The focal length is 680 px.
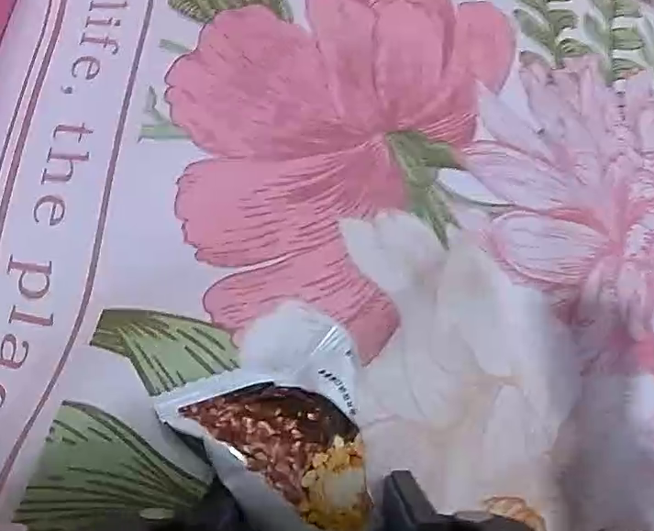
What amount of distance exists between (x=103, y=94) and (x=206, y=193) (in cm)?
4.9

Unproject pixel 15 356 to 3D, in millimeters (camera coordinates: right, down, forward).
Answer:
(-82, 23, 166)

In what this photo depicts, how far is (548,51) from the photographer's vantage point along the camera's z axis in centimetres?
25.0

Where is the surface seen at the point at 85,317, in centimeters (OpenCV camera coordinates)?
(-6.4, 1.3, 17.3)

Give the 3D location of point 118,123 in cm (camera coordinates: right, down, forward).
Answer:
(-6.3, -4.4, 19.9)

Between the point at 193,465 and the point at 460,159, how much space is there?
0.421 ft

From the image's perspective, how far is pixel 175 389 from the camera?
14.9 centimetres

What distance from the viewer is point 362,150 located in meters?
0.207

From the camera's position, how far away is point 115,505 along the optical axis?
14.6cm

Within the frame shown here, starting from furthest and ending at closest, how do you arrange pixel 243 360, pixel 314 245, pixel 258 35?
1. pixel 258 35
2. pixel 314 245
3. pixel 243 360

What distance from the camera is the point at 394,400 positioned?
181mm

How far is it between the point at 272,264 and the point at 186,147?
46mm

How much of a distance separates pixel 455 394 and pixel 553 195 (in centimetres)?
8.0

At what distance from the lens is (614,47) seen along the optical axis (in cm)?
26.0

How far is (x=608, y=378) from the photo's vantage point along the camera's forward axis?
20.2 cm

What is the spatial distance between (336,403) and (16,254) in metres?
0.100

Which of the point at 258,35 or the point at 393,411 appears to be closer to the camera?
the point at 393,411

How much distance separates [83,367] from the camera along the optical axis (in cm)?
16.4

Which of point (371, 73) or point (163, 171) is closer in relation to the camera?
point (163, 171)

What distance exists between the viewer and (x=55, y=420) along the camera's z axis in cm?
15.6

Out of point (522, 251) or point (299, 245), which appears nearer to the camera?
point (299, 245)

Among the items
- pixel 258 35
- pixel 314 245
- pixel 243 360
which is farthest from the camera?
pixel 258 35

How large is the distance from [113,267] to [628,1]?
9.76 inches
